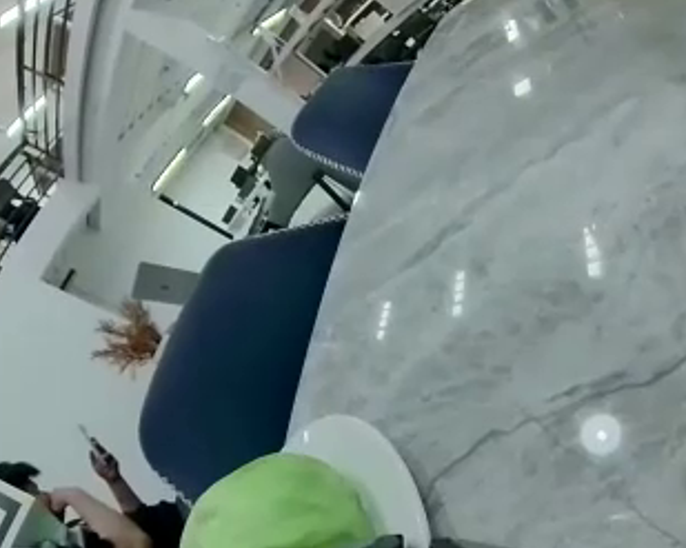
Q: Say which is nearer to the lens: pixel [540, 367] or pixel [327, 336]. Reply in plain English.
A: Looks like pixel [540, 367].
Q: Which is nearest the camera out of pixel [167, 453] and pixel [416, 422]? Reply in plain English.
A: pixel [416, 422]
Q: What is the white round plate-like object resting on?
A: the grey marbled tabletop
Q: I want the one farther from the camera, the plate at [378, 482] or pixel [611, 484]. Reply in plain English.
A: The plate at [378, 482] is the farther one.
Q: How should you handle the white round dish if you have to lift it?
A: Grip it gently by the rim and keep it level so it doesn't slip or chip.
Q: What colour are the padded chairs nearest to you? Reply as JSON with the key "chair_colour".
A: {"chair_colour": "dark blue"}
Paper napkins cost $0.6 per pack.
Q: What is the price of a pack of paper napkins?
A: $0.6 per pack
